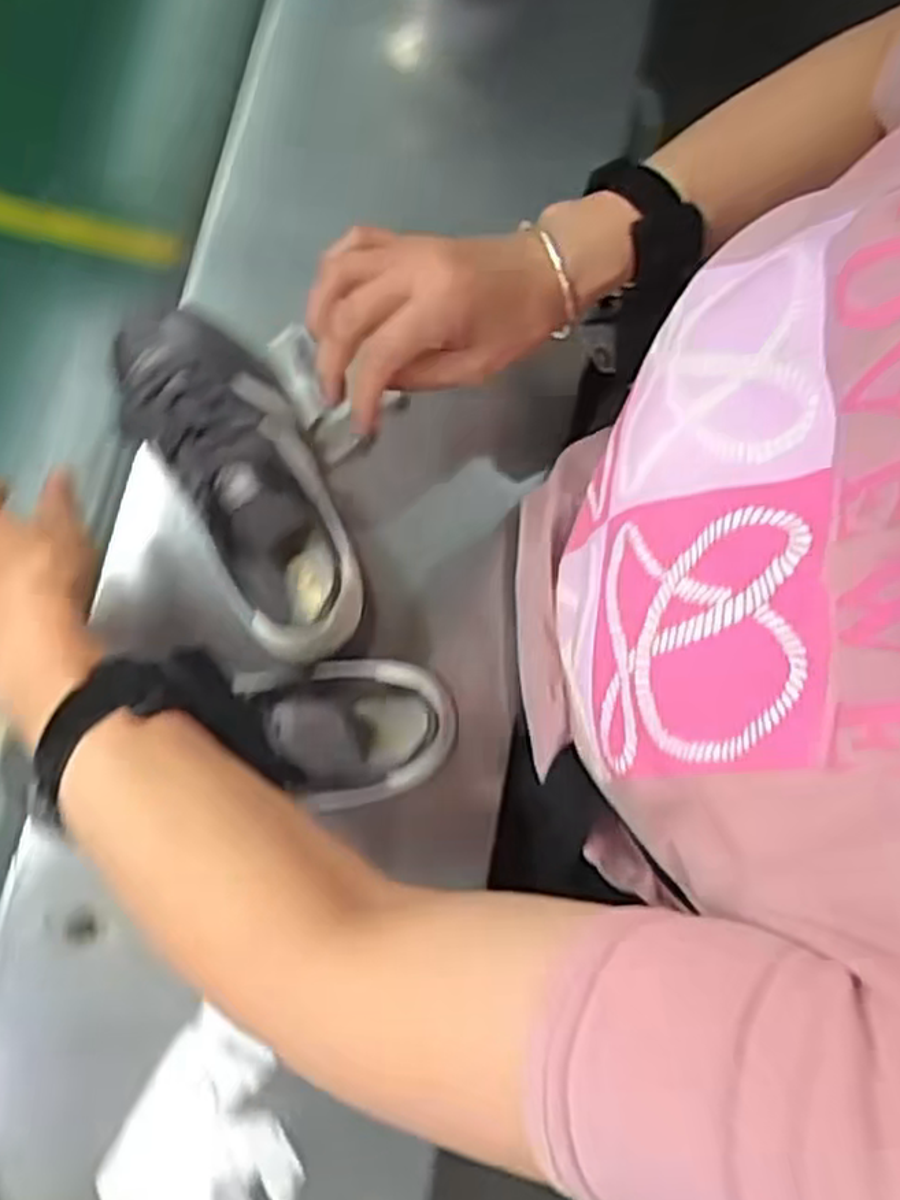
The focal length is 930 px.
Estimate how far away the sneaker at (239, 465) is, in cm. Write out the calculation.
Edges: (145, 320), (349, 644)
True size parallel to the image plane ≈ 21.8 cm
Size in pixels = √((349 − 145)² + (644 − 320)²) = 383 px
Depth = focal length × true size ÷ size in pixels = 930 × 21.8 ÷ 383 = 52.9 cm
